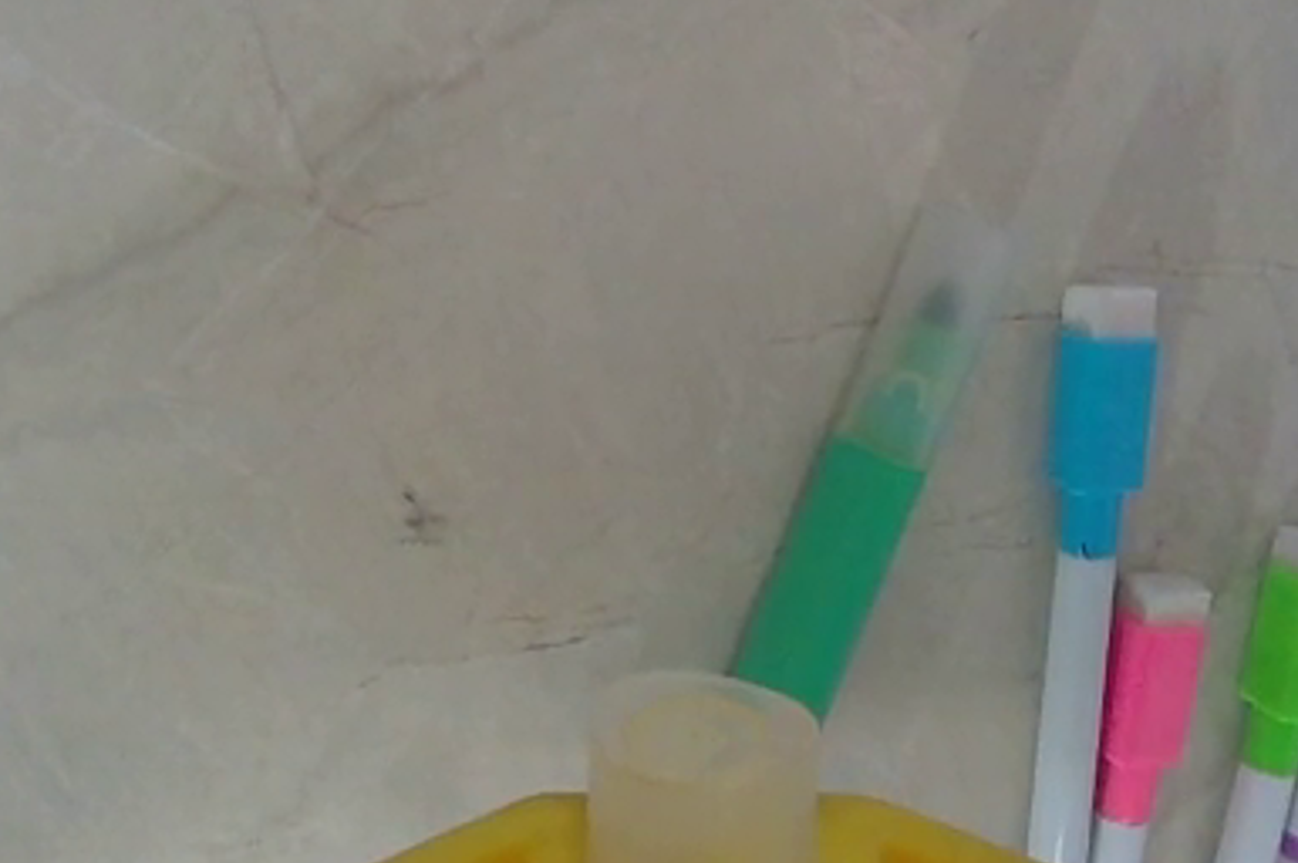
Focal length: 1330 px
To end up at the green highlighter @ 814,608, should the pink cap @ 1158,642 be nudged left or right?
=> left
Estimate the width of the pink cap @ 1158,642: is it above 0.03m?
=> nope
